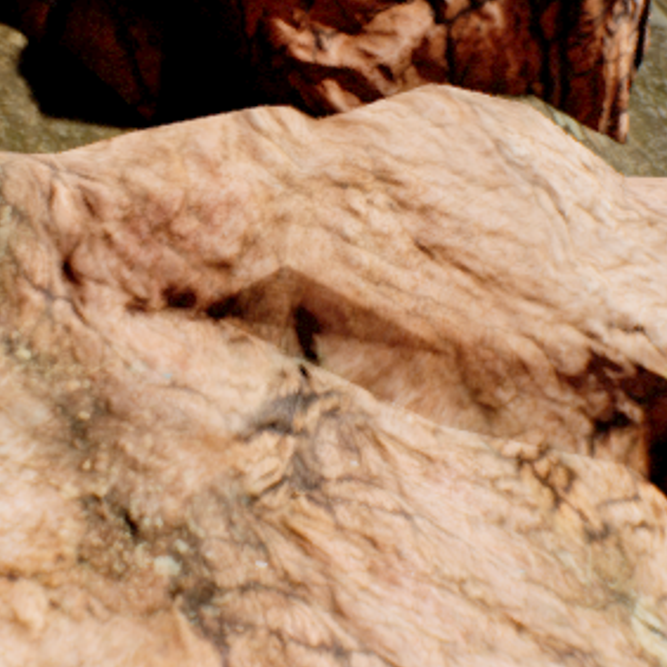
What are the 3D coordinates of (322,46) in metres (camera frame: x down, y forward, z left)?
(-5.96, 14.88, 0.22)

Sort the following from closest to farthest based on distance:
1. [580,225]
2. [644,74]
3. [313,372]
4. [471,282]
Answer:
[313,372]
[471,282]
[580,225]
[644,74]

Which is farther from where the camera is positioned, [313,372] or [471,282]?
[471,282]

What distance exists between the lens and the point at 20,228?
11.6 meters

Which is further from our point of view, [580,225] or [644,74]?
[644,74]

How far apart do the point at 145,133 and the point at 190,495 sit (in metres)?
6.86

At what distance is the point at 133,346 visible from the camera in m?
11.7

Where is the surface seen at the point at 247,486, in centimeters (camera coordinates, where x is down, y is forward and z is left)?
(192, 1056, 119)

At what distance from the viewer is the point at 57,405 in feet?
34.9

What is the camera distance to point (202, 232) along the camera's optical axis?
41.5 feet

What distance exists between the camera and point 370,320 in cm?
1304

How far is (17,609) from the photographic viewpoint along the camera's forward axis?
8464 mm

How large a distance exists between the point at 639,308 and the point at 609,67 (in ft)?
27.8

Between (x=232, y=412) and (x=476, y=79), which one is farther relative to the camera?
(x=476, y=79)

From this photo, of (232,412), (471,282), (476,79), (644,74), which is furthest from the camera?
(644,74)

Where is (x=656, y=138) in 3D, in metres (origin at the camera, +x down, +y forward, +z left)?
(-5.99, 22.93, -9.65)

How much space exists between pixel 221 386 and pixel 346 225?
3699 millimetres

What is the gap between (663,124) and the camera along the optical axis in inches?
922

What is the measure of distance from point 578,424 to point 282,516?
20.0ft

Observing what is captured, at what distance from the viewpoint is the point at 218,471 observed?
10.5 metres

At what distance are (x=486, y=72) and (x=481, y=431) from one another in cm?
839

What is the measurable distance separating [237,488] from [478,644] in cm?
334

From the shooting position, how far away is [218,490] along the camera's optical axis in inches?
406
